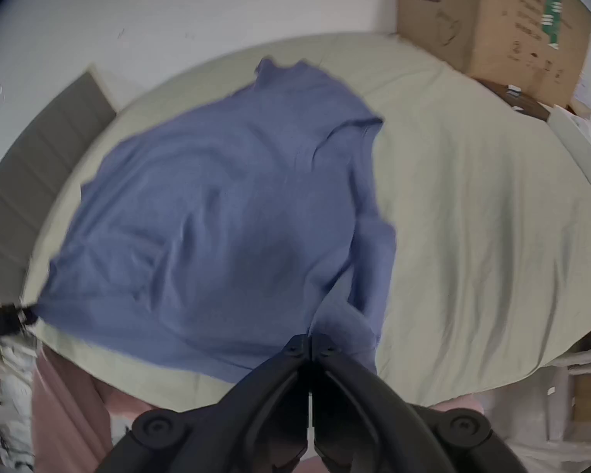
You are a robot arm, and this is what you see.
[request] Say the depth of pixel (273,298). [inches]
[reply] about 6.7 inches
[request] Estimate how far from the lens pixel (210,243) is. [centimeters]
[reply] about 21.5 centimeters
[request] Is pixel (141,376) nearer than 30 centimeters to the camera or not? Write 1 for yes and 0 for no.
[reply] 1
